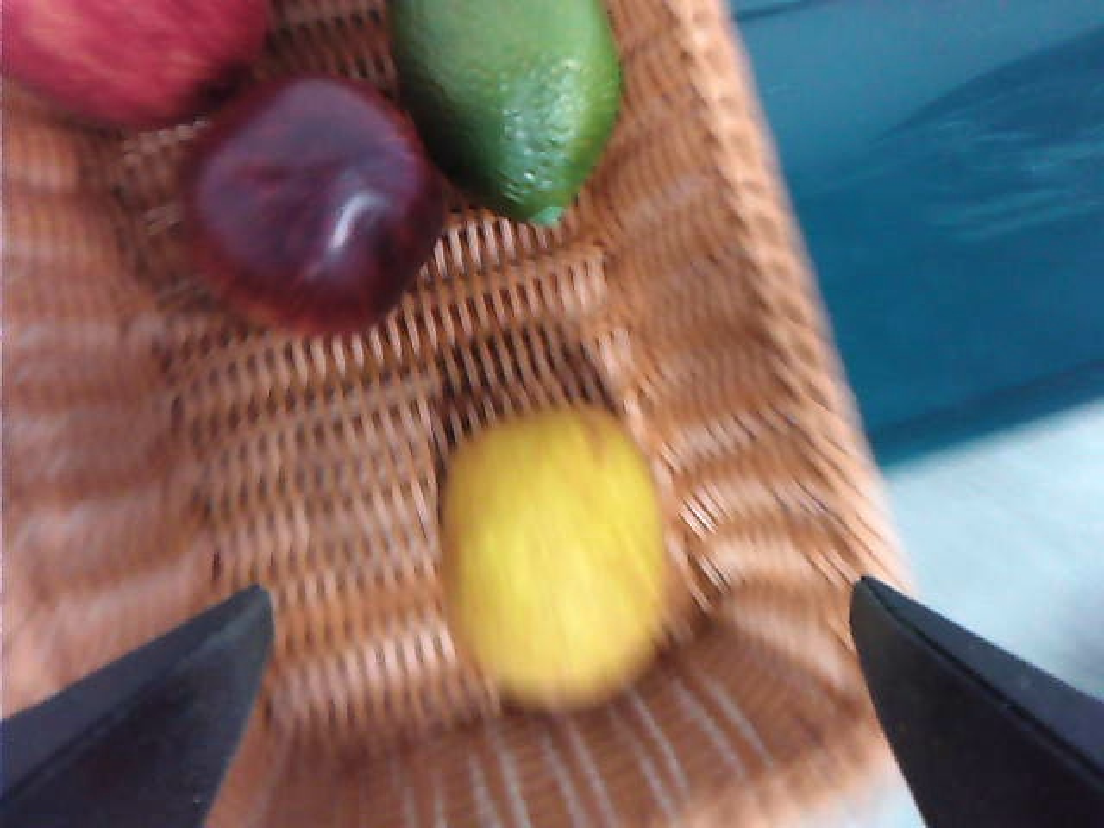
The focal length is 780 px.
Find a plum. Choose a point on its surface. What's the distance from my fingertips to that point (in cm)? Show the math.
Where the fingertips would meet: at (571, 602), depth ≈ 12.3 cm
Plum: at (311, 197), depth ≈ 16.6 cm
Ahead = object depth − fingertip depth = 16.6 − 12.3 = 4.3 cm
Right of the fingertips ≈ -5.5 cm
Down from the fingertips ≈ -7.6 cm
Straight-line distance = √(ahead² + right² + down²) = √(4.3² + (-5.5)² + (-7.6)²) = 10.3 cm
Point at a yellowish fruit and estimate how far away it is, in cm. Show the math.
Position in the image: (556, 556)
Edges: (440, 571), (666, 543)
Apparent size = √((666 − 440)² + (571 − 543)²) = 228 px
True size ≈ 5.5 cm
Distance = focal length × true size ÷ apparent size = 780 × 5.5 ÷ 228 = 18.8 cm
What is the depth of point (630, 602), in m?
0.182
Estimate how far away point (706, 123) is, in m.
0.187
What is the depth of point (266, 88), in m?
0.170
